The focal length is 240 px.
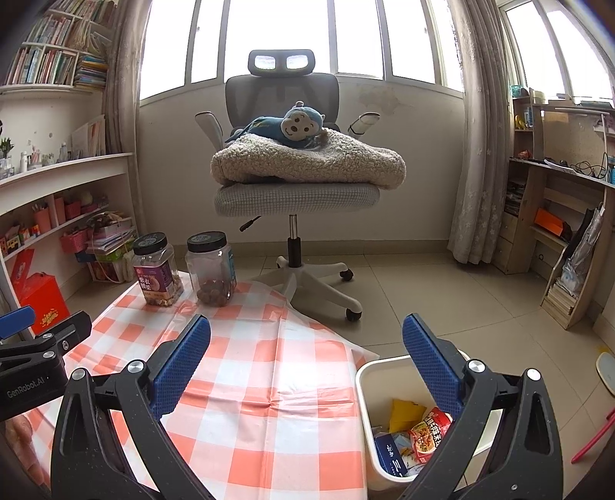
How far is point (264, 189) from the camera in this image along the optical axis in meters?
0.566

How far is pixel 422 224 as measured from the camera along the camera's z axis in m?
1.383

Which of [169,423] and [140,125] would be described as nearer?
[169,423]

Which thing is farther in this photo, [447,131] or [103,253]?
[447,131]

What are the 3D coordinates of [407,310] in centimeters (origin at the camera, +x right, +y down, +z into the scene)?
(41.4, 24.6, 90.3)

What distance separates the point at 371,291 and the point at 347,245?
0.440 metres

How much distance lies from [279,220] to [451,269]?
3.478 feet

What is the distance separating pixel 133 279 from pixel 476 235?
2.035m

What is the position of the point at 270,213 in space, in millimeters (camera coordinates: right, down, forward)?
(-91, -93, 577)

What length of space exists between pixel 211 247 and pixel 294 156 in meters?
0.296

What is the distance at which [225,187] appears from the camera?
0.620 m

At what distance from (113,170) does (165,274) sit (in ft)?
3.451

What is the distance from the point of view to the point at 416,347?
0.094 m

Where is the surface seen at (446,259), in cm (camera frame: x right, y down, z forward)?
(88.4, 5.3, 132.2)

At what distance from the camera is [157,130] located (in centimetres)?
110.9

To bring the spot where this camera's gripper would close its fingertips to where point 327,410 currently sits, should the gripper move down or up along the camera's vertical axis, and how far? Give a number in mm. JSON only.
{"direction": "down", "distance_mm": 189}

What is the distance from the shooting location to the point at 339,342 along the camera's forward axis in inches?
16.69

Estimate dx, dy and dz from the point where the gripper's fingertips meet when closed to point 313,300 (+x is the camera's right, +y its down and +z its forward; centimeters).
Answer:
(2.4, 17.3, 86.0)

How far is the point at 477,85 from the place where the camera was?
0.776m

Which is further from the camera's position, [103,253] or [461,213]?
[461,213]

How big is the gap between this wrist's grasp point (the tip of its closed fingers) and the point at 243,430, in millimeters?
253

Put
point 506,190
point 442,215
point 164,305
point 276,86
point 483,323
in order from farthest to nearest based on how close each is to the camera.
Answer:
point 442,215
point 506,190
point 276,86
point 483,323
point 164,305

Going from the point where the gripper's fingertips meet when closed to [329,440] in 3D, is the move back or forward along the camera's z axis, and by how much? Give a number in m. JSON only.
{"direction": "forward", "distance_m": 0.106}

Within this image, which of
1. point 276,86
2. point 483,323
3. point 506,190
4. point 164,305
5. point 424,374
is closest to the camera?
point 424,374

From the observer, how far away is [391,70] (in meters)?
1.028

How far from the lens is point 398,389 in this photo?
0.369 m

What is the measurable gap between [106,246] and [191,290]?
34.76 inches
